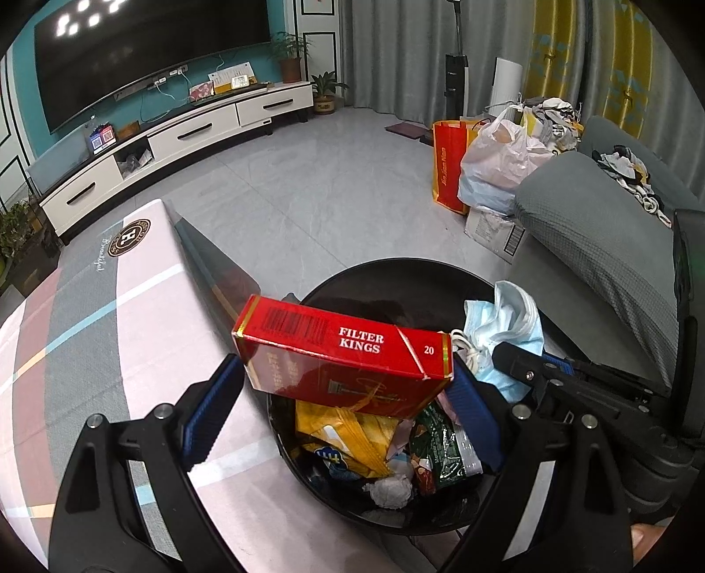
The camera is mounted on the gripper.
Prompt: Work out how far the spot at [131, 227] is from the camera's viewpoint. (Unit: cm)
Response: approximately 31.9 cm

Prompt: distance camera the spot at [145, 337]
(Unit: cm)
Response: approximately 20.0 cm

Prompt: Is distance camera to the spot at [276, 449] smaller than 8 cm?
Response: no

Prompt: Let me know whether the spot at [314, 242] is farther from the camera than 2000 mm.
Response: no

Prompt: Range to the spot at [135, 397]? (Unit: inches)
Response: approximately 6.4 in

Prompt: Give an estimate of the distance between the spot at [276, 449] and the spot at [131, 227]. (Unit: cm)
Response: approximately 38.2 cm

